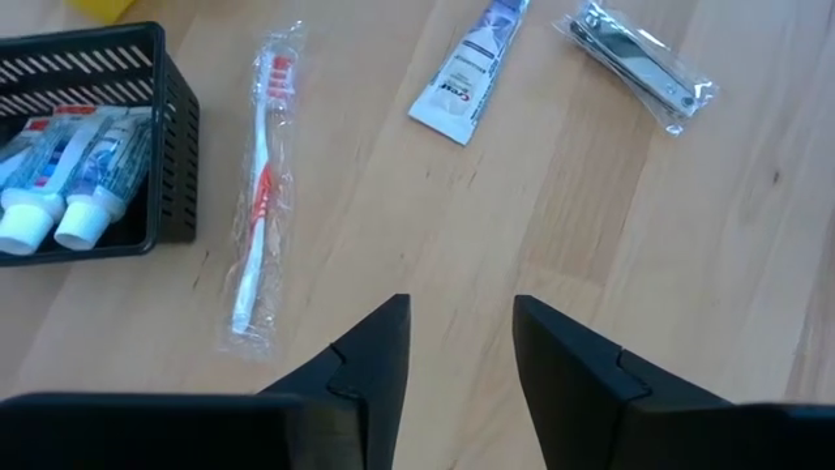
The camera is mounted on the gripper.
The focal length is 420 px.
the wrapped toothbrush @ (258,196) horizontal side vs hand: left
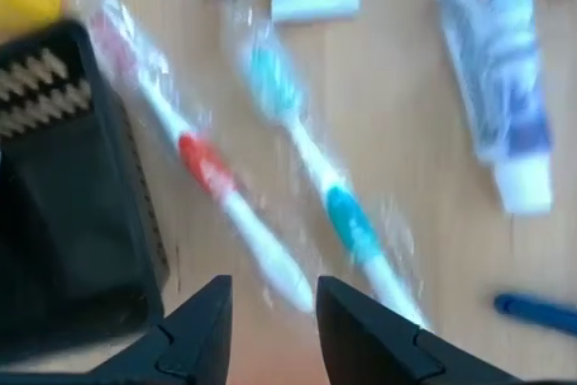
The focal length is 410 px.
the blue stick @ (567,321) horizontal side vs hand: right
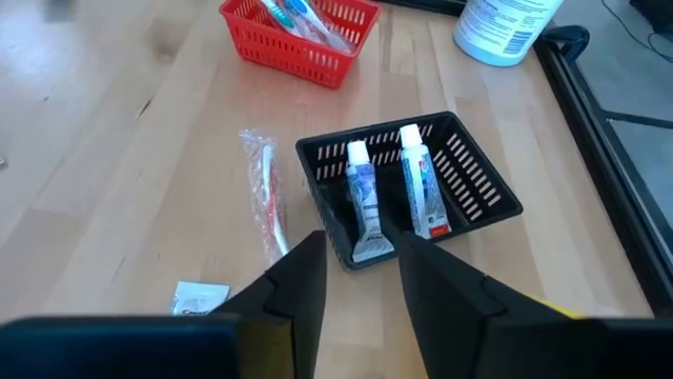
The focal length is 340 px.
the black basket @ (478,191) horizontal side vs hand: right
